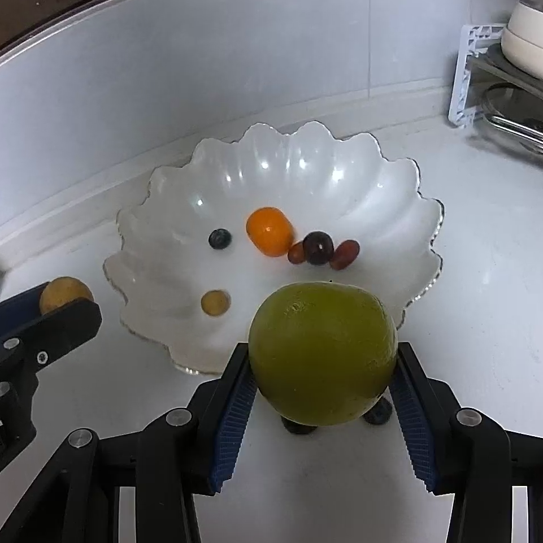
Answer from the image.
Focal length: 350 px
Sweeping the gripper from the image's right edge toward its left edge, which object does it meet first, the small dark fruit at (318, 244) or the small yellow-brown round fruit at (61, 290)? the small dark fruit
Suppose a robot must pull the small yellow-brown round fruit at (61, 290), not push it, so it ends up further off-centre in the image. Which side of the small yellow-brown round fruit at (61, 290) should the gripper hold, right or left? left
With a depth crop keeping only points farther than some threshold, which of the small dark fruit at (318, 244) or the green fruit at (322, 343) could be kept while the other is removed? the small dark fruit
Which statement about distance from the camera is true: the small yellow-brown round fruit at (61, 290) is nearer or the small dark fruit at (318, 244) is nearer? the small yellow-brown round fruit is nearer
